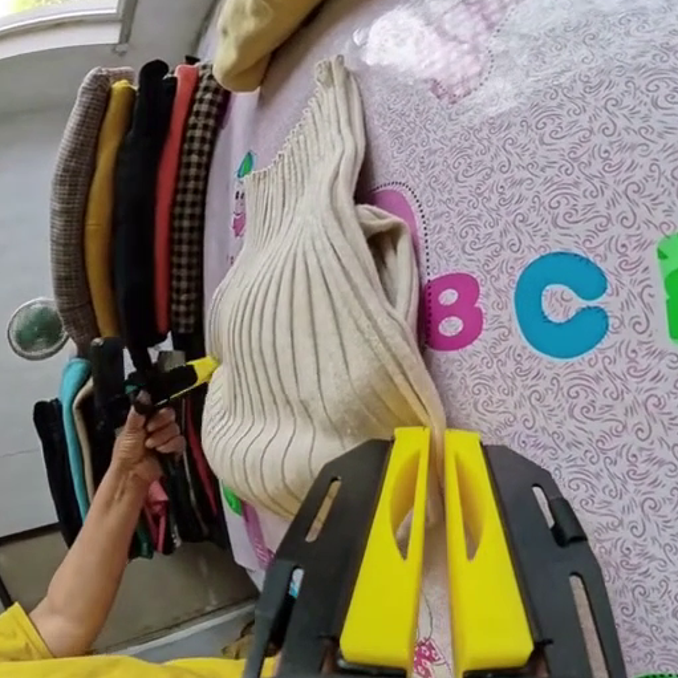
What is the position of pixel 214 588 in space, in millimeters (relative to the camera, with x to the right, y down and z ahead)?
(-919, 1563, 2069)

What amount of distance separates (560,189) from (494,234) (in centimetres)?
3.7

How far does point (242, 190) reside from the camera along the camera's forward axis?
20.33 inches

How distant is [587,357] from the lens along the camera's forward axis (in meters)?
0.118

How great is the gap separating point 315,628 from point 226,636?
2777 millimetres

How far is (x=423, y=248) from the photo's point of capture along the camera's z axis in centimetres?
19.7

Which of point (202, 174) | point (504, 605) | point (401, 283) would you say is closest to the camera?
point (504, 605)

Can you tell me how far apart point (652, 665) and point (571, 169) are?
0.208 m

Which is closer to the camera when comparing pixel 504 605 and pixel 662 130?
pixel 504 605

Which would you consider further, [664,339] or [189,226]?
[189,226]

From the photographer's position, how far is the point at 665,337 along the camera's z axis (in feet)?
0.301

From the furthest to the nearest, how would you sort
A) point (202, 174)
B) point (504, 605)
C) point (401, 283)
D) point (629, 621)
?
point (202, 174) → point (401, 283) → point (629, 621) → point (504, 605)

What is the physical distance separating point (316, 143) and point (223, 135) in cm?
48.5

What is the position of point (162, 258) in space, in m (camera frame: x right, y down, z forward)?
(-0.361, -0.174, 0.739)

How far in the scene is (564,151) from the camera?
124 millimetres

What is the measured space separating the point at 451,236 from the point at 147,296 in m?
0.722

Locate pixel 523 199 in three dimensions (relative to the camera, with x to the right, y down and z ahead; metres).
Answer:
(0.074, -0.063, 0.142)

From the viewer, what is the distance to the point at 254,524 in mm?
549

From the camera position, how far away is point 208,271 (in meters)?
0.677

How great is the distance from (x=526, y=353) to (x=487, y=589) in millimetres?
109

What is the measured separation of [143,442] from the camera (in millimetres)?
468

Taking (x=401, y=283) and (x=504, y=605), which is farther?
(x=401, y=283)

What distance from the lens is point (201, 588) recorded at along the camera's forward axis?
202.6 centimetres
